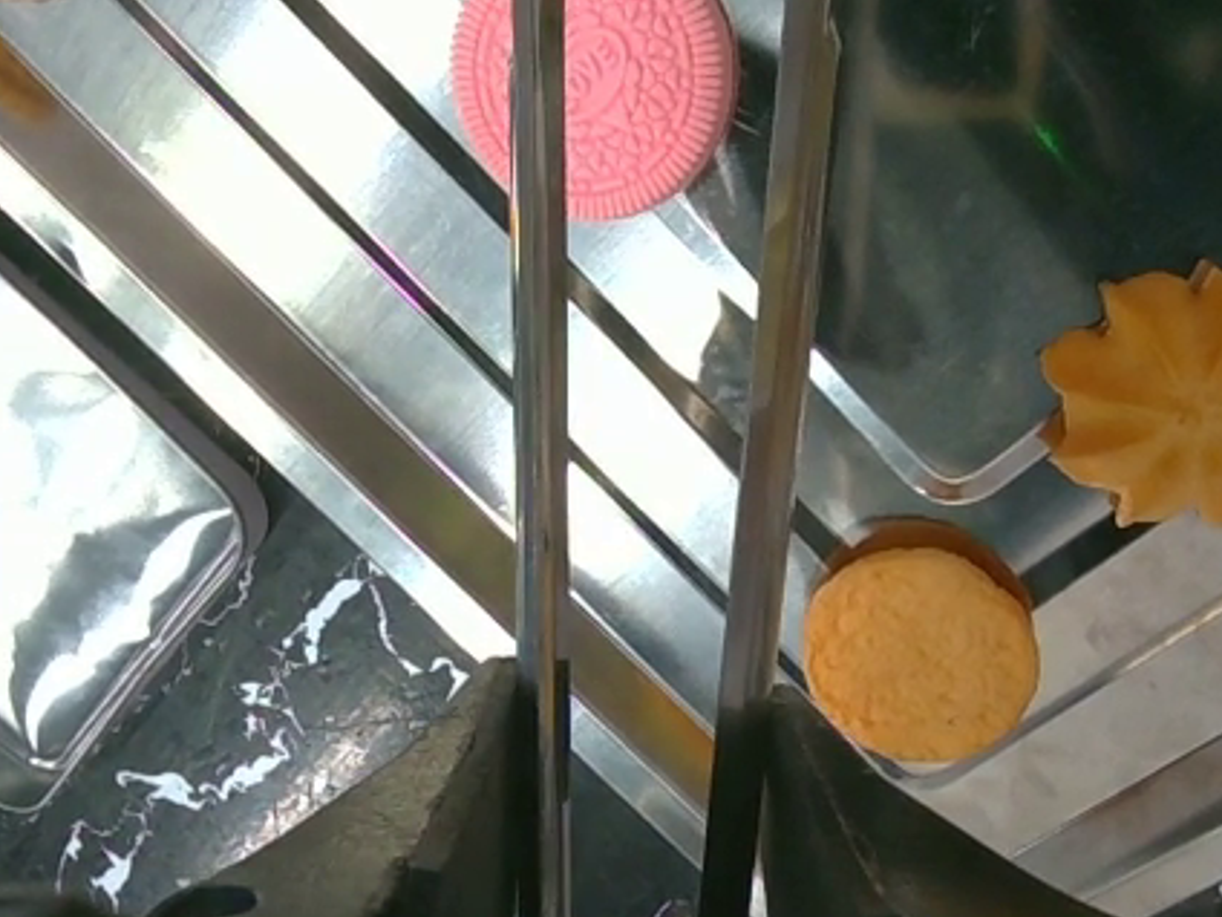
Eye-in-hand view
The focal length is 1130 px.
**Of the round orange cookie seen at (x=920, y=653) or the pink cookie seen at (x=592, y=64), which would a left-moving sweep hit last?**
the pink cookie

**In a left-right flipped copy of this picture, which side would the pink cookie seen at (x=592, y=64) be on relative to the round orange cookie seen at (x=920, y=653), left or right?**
right

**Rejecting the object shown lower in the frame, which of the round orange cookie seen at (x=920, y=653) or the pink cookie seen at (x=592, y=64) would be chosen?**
the pink cookie

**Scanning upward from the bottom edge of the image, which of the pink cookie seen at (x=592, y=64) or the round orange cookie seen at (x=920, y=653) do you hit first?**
the round orange cookie

